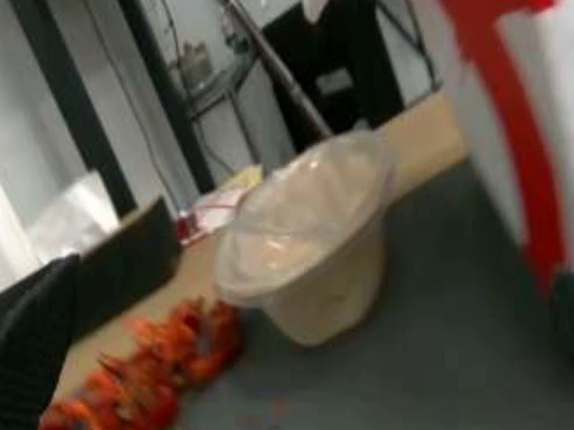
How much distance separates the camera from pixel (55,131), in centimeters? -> 99.8 cm
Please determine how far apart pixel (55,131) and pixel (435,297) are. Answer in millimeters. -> 815 mm
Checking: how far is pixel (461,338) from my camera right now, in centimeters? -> 33.5 cm
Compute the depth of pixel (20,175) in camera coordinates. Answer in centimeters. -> 87.1 cm
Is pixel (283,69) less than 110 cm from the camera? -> no
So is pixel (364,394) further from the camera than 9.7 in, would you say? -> yes
